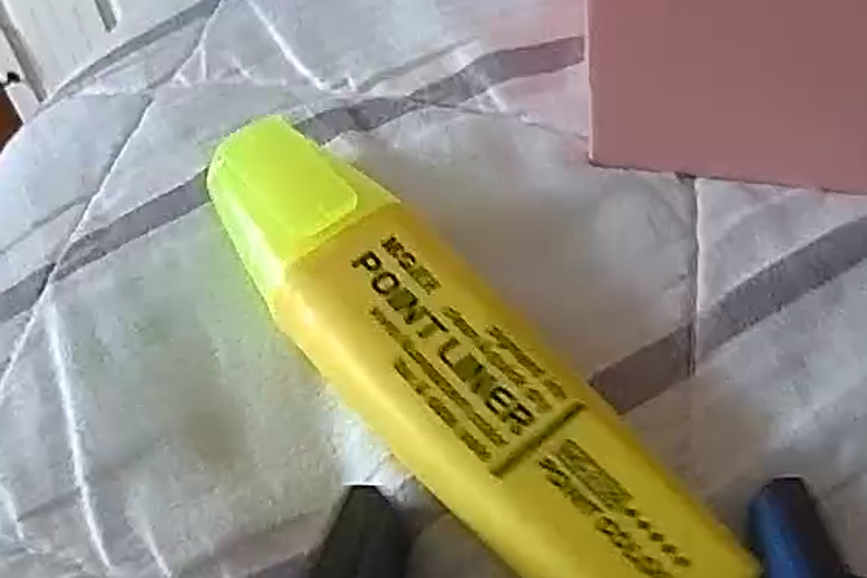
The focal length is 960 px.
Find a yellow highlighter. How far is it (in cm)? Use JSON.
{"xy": [413, 340], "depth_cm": 12.1}
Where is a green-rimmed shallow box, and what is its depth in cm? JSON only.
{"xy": [790, 19], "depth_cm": 13.1}
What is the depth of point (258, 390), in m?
0.13
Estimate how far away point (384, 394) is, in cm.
11.7
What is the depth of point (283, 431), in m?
0.13
